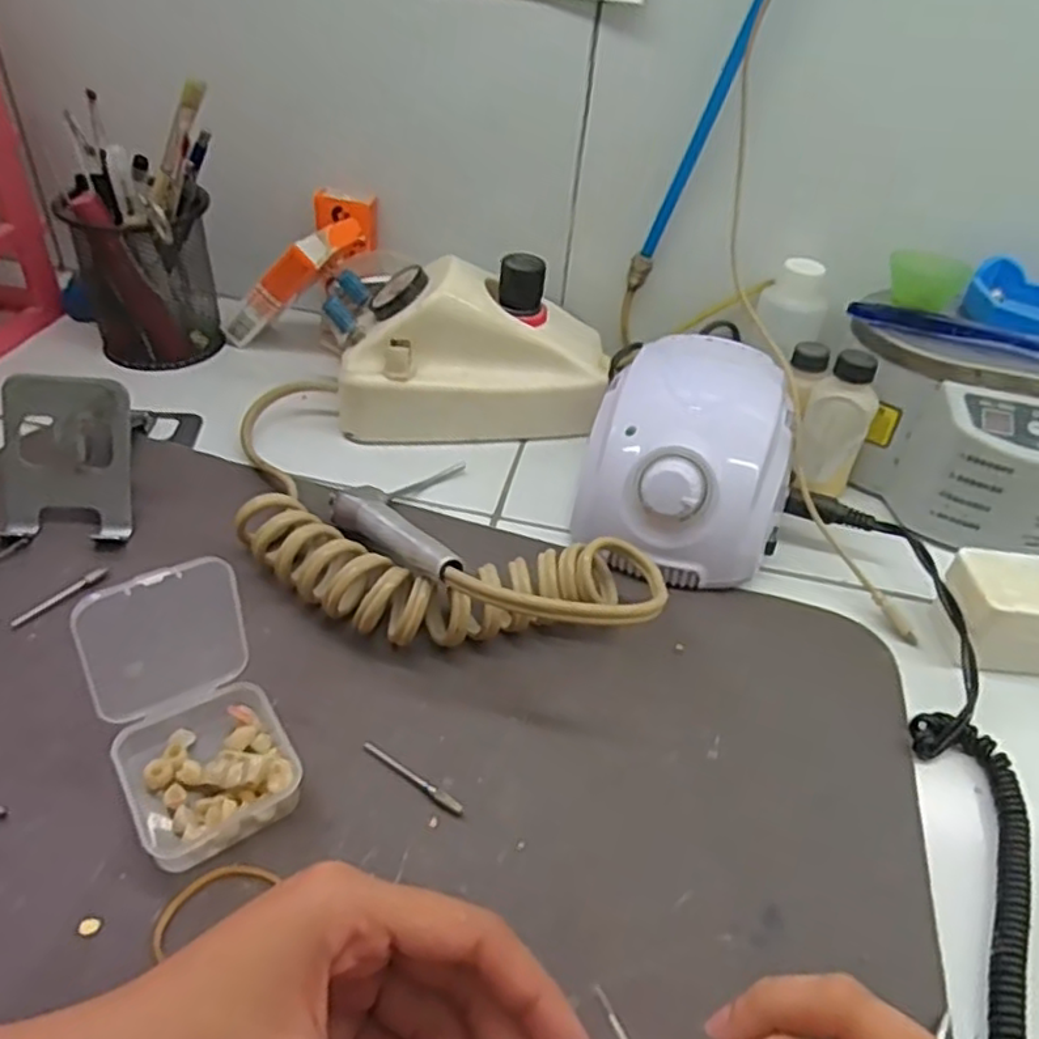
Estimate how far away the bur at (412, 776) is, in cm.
30.1
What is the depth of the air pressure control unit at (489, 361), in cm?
48.4
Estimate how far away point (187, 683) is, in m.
0.248
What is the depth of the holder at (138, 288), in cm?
51.2
